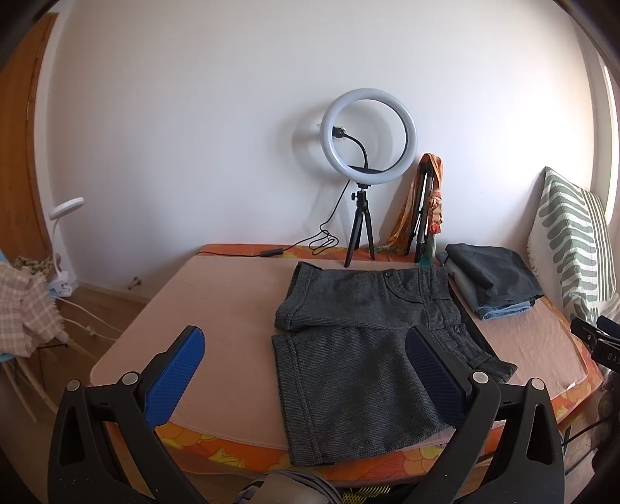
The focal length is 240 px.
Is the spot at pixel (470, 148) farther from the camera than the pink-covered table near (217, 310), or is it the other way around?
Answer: The spot at pixel (470, 148) is deeper.
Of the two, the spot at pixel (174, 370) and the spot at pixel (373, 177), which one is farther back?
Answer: The spot at pixel (373, 177), by depth.
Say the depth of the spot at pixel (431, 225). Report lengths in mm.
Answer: It's roughly 587 mm from the lens.
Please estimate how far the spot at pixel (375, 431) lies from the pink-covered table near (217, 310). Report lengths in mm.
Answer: Roughly 375 mm in a straight line.
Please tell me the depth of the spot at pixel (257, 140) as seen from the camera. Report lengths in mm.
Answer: Roughly 636 mm from the viewpoint.
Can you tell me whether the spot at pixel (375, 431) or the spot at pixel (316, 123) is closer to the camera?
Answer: The spot at pixel (375, 431) is nearer.
